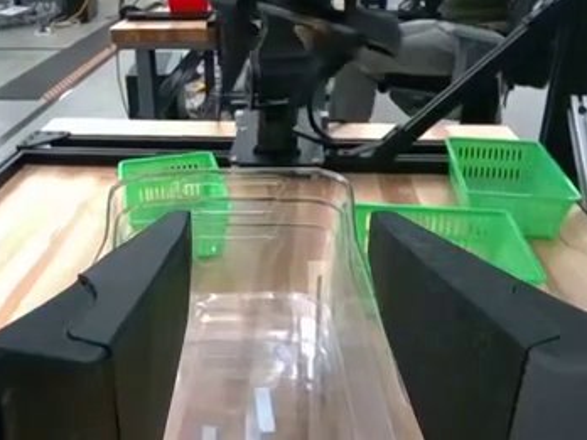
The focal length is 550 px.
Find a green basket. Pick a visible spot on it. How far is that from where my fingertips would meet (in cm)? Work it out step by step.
Where the fingertips would meet: at (290, 238), depth ≈ 11.0 cm
Green basket: at (508, 177), depth ≈ 68.2 cm
Ahead = object depth - fingertip depth = 68.2 - 11.0 = 57.2 cm
Right of the fingertips ≈ 32.7 cm
Down from the fingertips ≈ 2.5 cm
Distance = sqrt(ahead^2 + right^2 + down^2) = sqrt(57.2^2 + 32.7^2 + 2.5^2) = 65.9 cm
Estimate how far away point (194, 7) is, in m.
1.89
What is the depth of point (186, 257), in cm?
9.4
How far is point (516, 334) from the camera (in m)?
0.06
